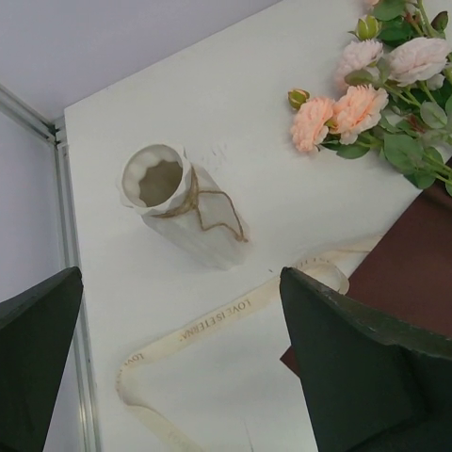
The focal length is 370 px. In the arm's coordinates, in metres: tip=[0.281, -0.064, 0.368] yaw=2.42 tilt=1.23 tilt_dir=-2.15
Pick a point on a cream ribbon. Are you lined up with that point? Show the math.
Cream ribbon: at (323, 264)
Where the gripper would land, going straight down: (288, 327)
Gap right in the image ≈ 0.050 m
Gap up in the image ≈ 0.078 m
Image right, in the arm's axes = (cos(yaw), sin(yaw)) = (cos(2.42), sin(2.42)) = (-0.751, 0.661)
Image up, in the arm's axes = (-sin(yaw), cos(yaw)) = (-0.661, -0.751)
Move = gap right × image right + gap up × image up = 0.050 × (-0.751, 0.661) + 0.078 × (-0.661, -0.751) = (-0.089, -0.026) m
Target = tip + move = (0.281, -0.064) + (-0.089, -0.026) = (0.192, -0.090) m
Distance to move = √((-0.089)² + (-0.026)²) = 0.093 m
Lined up (within 0.02 m)? 0.093 ≥ 0.02, so no
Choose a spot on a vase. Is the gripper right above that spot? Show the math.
Vase: at (178, 200)
Where the gripper would land, going straight down: (288, 327)
Gap right in the image ≈ -0.052 m
Gap up in the image ≈ 0.090 m
Image right, in the arm's axes = (cos(yaw), sin(yaw)) = (cos(2.42), sin(2.42)) = (-0.751, 0.661)
Image up, in the arm's axes = (-sin(yaw), cos(yaw)) = (-0.661, -0.751)
Move = gap right × image right + gap up × image up = -0.052 × (-0.751, 0.661) + 0.090 × (-0.661, -0.751) = (-0.020, -0.102) m
Target = tip + move = (0.281, -0.064) + (-0.020, -0.102) = (0.261, -0.166) m
Distance to move = √((-0.020)² + (-0.102)²) = 0.104 m
Lined up (within 0.02 m)? 0.104 ≥ 0.02, so no
